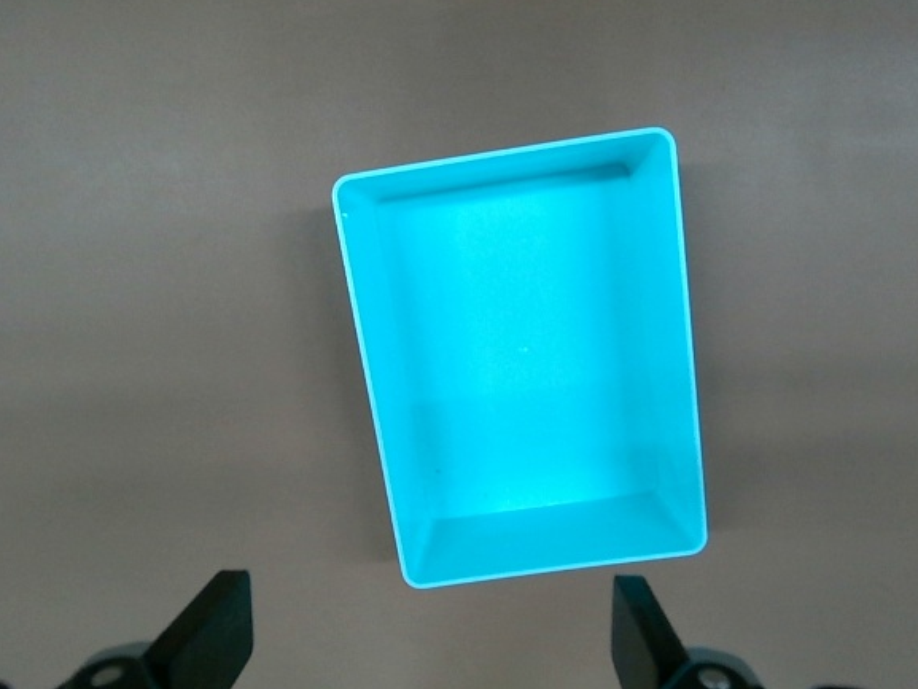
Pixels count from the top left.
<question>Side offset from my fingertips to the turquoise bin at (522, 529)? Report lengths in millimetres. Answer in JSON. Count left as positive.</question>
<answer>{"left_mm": -54}</answer>
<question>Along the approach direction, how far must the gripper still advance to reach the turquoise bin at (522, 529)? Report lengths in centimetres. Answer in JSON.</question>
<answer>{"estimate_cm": 36.7}</answer>
